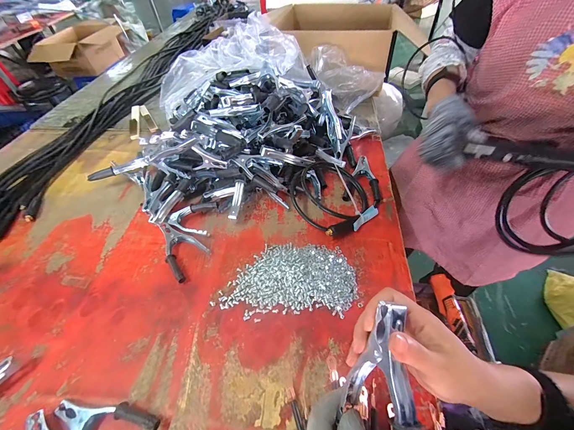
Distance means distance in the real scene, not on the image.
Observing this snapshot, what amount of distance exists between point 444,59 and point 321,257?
475mm

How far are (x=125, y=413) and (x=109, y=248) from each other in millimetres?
334

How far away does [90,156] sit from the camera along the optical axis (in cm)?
78.4

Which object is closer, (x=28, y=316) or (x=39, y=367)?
(x=39, y=367)

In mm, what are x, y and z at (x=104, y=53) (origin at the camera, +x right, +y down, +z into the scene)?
(-1479, -1309, 2076)

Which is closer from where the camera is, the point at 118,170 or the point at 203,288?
the point at 203,288

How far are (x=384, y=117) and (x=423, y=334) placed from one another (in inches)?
74.13

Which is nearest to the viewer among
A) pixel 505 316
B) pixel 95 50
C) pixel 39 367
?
pixel 39 367

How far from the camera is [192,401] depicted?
1.227ft

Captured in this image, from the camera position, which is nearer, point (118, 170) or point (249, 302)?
point (249, 302)

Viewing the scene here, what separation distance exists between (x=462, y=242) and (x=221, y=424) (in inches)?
26.07

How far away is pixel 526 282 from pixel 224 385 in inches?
65.13

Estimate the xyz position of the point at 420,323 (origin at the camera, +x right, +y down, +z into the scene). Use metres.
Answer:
(0.122, 0.099, 0.235)

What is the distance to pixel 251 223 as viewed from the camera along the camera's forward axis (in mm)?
580

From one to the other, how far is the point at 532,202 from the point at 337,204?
0.38 meters

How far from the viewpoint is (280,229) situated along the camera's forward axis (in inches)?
22.25

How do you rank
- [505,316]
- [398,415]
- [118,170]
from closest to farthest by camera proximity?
[398,415] → [118,170] → [505,316]

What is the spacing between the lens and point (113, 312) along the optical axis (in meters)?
0.47

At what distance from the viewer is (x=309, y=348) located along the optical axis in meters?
0.41

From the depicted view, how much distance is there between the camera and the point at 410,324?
237 millimetres

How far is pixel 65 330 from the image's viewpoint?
45.3 cm

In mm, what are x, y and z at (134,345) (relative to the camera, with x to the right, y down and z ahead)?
(-255, 218, 428)

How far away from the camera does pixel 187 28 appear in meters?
1.71
